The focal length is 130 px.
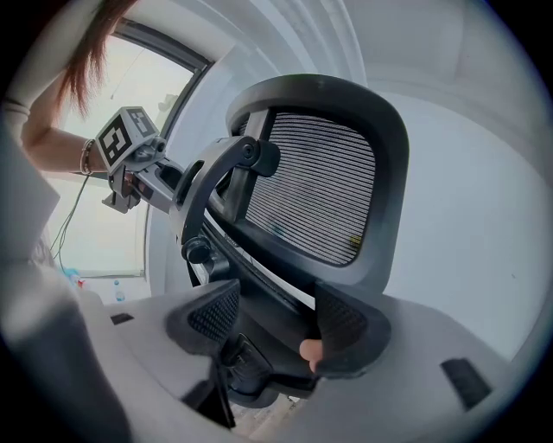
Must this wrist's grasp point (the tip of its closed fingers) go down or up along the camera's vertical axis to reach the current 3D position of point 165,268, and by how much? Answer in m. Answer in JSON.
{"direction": "down", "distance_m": 0.233}

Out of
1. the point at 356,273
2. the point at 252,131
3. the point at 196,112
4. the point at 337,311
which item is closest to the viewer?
the point at 337,311

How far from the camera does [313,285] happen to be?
3.35 inches

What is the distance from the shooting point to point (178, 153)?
1.514 feet

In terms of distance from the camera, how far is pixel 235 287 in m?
0.083

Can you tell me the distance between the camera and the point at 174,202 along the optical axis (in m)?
0.110

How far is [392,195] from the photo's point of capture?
78 millimetres

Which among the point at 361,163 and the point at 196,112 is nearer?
the point at 361,163

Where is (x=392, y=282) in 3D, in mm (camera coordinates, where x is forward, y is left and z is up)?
(543, -645, -352)

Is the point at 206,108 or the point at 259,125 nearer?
the point at 259,125

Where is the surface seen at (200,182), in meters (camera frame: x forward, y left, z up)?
(0.092, 0.060, 0.029)

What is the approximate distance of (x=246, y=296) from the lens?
91mm

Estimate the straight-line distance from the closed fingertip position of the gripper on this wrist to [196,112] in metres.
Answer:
0.713

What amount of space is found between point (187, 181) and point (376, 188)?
6.58 inches

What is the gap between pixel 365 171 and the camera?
88 mm

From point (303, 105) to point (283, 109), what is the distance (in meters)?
0.019

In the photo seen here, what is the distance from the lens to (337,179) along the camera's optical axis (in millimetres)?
98

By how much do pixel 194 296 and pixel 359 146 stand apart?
15.2cm

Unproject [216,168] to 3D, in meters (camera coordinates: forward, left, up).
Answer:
(0.094, 0.048, 0.041)

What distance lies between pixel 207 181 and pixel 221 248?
0.186 feet

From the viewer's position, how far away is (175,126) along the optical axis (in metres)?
0.486

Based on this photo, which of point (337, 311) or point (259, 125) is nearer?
point (337, 311)

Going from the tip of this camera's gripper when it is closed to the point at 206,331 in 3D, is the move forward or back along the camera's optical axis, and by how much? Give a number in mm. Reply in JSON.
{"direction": "back", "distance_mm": 55}

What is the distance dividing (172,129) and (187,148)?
21.9 cm

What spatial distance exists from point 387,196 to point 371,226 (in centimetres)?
2.5

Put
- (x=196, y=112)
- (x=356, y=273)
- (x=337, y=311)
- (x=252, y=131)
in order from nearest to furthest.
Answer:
1. (x=337, y=311)
2. (x=356, y=273)
3. (x=252, y=131)
4. (x=196, y=112)

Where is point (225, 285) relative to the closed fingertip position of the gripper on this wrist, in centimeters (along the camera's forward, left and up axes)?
(-2.9, 2.6, 1.0)
